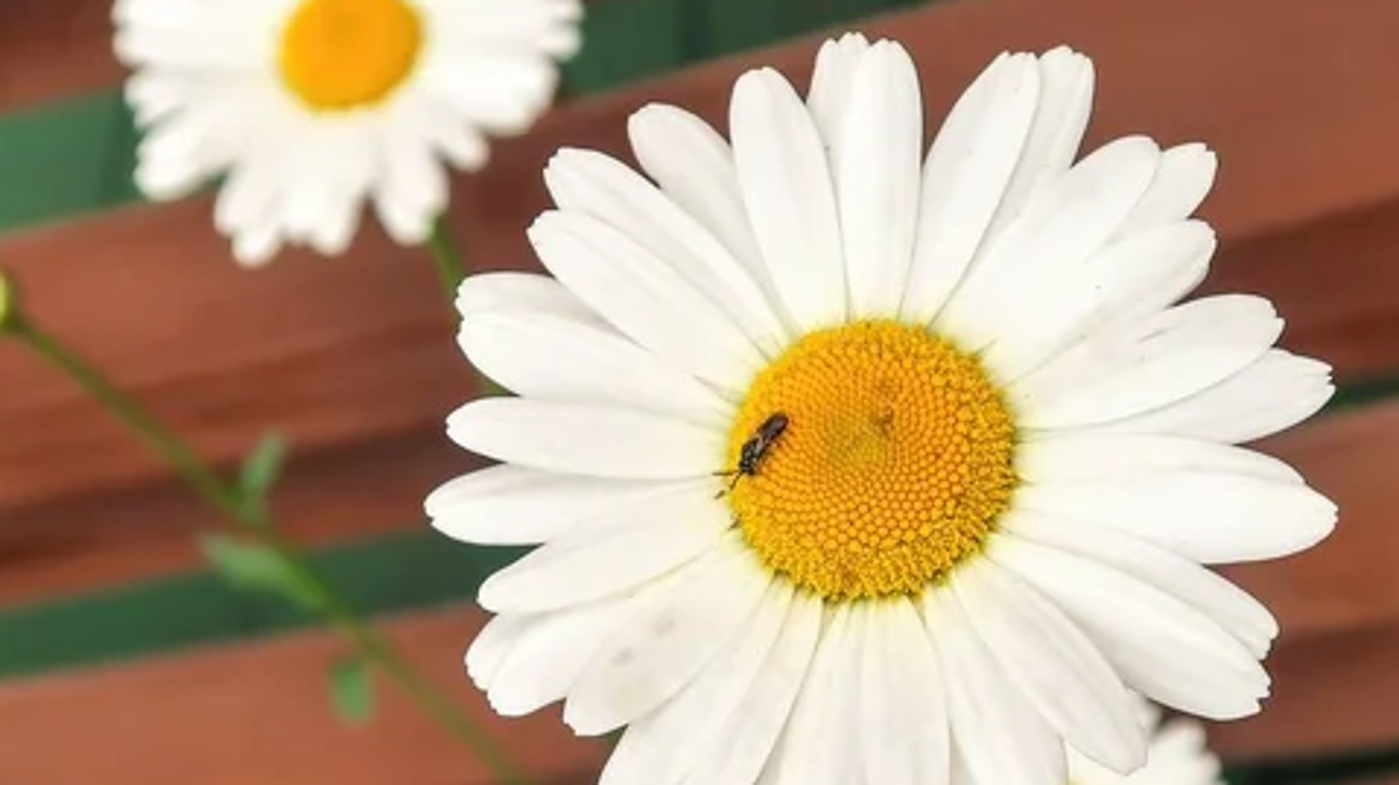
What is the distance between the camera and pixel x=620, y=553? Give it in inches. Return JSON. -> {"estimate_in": 9.0}
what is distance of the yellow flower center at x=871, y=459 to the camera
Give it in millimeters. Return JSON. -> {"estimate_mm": 224}
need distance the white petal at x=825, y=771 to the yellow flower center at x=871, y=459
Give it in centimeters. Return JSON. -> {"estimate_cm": 2.7}
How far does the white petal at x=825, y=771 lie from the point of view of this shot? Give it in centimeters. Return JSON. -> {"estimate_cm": 22.1}
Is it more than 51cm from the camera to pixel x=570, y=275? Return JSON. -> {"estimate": false}
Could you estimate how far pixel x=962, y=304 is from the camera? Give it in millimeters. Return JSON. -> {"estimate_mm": 229}
